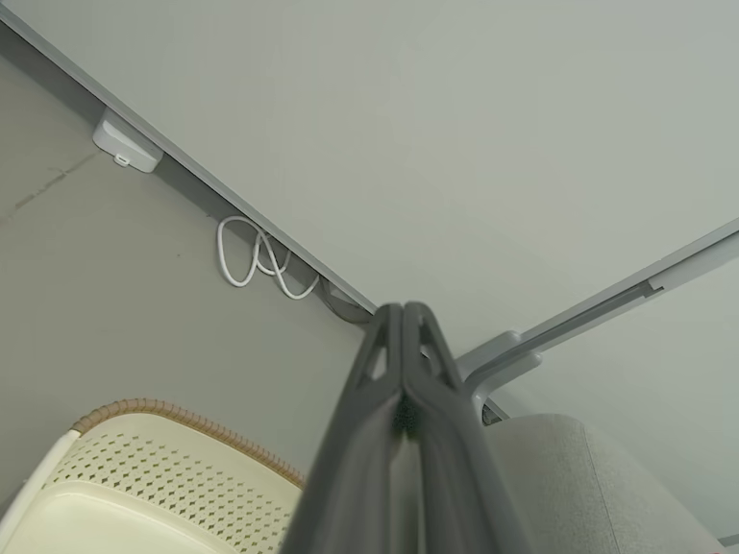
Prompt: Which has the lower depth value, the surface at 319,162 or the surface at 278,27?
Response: The surface at 278,27.

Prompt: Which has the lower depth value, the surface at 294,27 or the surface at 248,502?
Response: The surface at 248,502.

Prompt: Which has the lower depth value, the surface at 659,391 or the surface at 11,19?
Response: The surface at 11,19.

